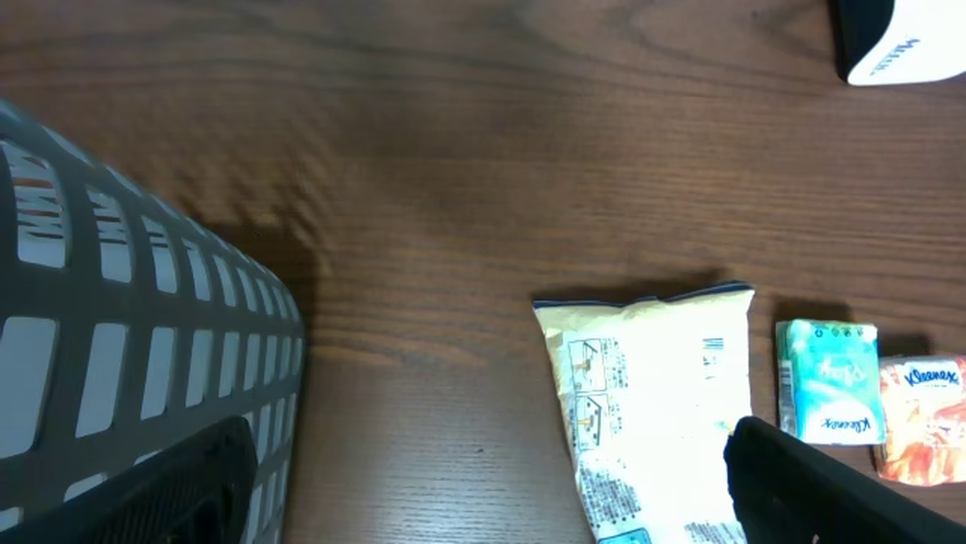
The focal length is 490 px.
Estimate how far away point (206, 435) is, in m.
0.085
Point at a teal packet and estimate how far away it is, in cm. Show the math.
Position in the image: (830, 398)
Edges: (828, 322), (833, 443)
Apparent size = sqrt((833 - 828)^2 + (443 - 322)^2) = 121 px
Real size ≈ 7.2 cm
Depth = focal length * real size / apparent size = 490 * 7.2 / 121 = 29.2 cm
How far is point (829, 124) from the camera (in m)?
0.348
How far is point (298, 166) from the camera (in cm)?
34.1
